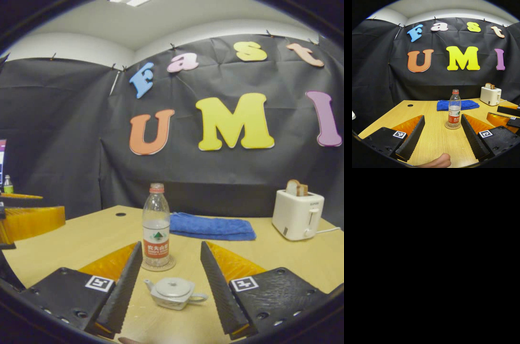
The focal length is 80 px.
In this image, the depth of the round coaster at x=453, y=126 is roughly 29.2 cm.
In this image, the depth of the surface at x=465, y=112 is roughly 43.3 cm.
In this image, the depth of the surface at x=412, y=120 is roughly 11.6 cm.
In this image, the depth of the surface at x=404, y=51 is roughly 73.1 cm.
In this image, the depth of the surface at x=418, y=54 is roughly 70.9 cm.
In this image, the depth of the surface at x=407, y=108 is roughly 52.4 cm.
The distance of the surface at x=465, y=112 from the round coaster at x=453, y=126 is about 18.3 cm.
